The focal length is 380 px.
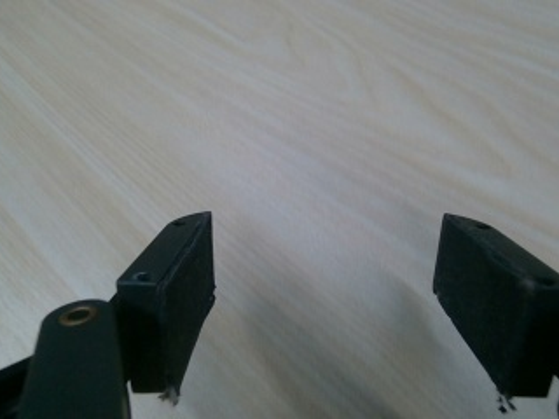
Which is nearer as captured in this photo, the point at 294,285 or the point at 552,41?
the point at 294,285

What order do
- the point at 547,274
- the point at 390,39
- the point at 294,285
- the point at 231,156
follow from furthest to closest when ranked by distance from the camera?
the point at 390,39 > the point at 231,156 > the point at 294,285 > the point at 547,274

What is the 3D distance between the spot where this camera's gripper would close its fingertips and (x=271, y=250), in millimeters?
22

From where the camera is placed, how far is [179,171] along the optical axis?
5.78 inches

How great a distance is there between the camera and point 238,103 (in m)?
0.16

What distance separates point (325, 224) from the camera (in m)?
0.13

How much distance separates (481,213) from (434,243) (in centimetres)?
2.1

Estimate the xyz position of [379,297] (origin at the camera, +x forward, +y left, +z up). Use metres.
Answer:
(0.118, -0.031, -0.028)

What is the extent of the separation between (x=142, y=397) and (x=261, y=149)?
0.09 meters

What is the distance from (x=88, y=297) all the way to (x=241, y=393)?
6.0 cm

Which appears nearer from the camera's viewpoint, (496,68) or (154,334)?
(154,334)

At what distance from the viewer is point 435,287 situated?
4.53 inches

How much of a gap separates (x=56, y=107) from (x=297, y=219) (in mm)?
121

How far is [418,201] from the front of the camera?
13.3 cm

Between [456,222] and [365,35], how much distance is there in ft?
0.41

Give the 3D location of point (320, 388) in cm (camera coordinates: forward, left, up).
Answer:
(10.7, -1.2, -5.1)

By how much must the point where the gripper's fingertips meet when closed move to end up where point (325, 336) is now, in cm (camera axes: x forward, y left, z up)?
(0.2, -0.3, -3.2)

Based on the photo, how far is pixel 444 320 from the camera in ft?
0.37

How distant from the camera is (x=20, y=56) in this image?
18.7 centimetres

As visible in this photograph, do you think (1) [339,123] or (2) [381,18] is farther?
(2) [381,18]

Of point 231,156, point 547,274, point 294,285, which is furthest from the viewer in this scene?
point 231,156

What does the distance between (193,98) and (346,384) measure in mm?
127

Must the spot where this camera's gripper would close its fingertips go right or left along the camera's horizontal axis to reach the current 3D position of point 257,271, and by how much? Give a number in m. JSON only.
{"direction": "left", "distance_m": 0.018}

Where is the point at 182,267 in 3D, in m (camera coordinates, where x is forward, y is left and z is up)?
(0.074, 0.019, -0.011)

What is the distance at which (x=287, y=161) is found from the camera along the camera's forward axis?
0.476ft

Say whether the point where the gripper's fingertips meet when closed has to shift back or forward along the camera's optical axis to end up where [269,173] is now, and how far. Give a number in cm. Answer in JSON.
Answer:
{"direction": "forward", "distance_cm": 3.1}

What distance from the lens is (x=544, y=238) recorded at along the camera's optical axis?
0.12 metres
